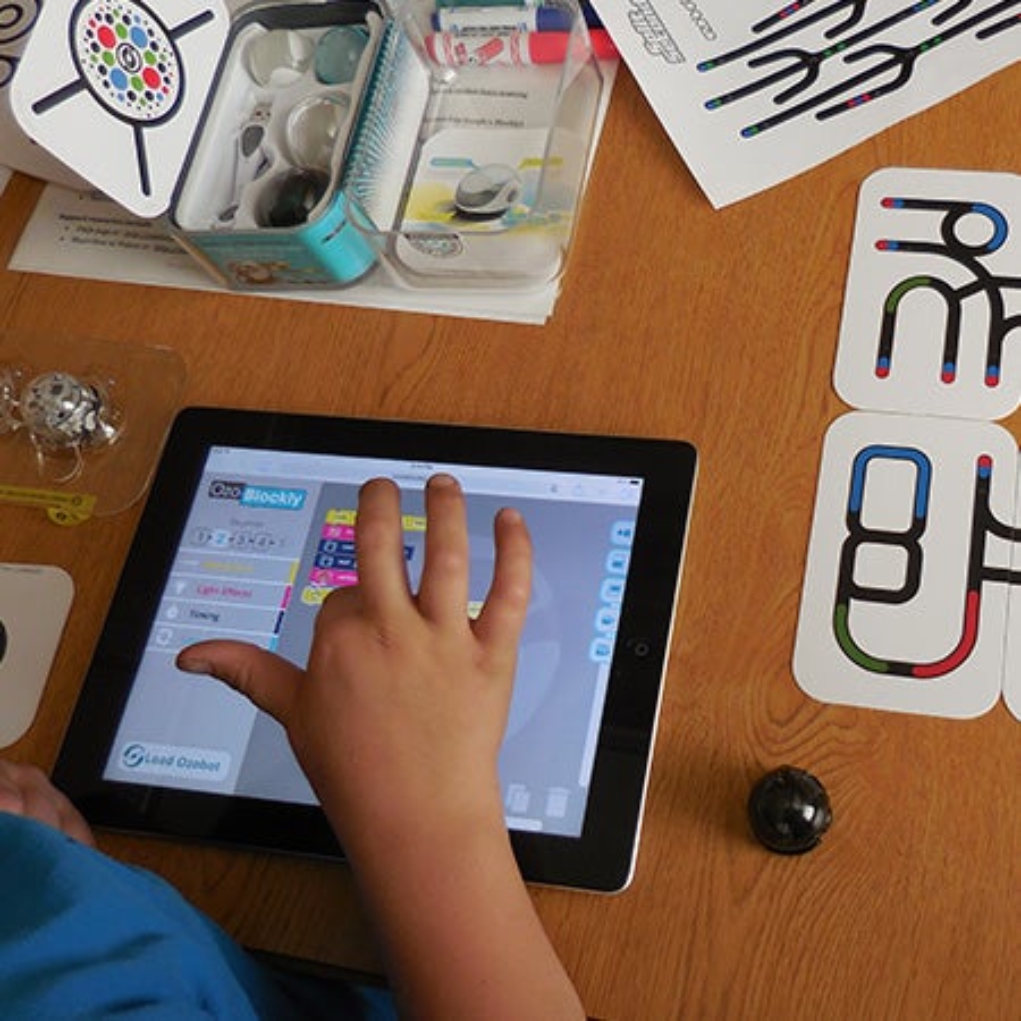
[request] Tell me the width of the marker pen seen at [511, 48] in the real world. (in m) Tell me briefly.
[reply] Approximately 0.016 m.
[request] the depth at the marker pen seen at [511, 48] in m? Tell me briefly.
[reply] About 0.989 m.
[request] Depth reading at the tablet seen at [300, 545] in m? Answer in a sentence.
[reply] I'd say 0.878 m.
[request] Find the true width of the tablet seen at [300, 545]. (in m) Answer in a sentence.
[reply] I'd estimate 0.249 m.
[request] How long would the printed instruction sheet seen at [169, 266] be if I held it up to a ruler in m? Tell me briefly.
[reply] Around 0.268 m long.
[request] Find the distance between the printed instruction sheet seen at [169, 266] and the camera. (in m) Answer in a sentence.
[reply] The depth is 1.001 m.
